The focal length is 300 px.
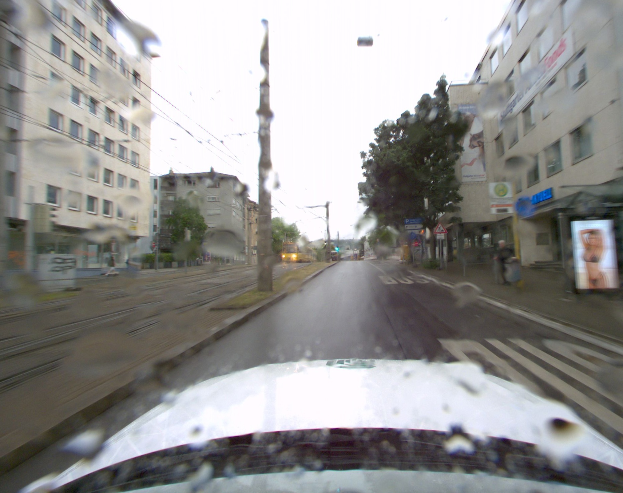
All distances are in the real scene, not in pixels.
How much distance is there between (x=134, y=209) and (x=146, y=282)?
19.3 meters

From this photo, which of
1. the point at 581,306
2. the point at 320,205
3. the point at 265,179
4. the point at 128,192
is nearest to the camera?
the point at 581,306

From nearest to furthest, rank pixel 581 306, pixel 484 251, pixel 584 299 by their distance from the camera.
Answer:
1. pixel 581 306
2. pixel 584 299
3. pixel 484 251

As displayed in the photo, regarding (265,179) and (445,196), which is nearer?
(265,179)

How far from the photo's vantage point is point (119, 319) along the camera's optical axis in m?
7.15

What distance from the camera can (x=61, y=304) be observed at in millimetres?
9808

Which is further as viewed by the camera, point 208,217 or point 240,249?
point 240,249

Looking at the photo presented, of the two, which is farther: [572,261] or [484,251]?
[484,251]

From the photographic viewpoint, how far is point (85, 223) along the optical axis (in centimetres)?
2652

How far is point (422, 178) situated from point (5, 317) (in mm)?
18531

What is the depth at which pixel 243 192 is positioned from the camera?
2893 inches

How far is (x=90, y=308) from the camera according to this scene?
346 inches

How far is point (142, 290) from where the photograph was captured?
12.8 metres

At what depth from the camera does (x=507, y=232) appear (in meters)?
19.1

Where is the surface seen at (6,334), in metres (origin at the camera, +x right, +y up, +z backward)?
(-5.76, -1.66, -6.46)

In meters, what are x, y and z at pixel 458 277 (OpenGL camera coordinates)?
(6.22, -1.30, -11.93)

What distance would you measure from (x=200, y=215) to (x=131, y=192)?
2425cm

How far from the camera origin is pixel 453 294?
9.00 metres

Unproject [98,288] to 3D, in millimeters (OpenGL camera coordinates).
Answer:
(-9224, -1831, -14372)

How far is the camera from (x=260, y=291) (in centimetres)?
978

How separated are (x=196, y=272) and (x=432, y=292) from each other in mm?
17033

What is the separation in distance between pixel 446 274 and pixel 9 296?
1667 cm

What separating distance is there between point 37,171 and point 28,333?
22273 millimetres
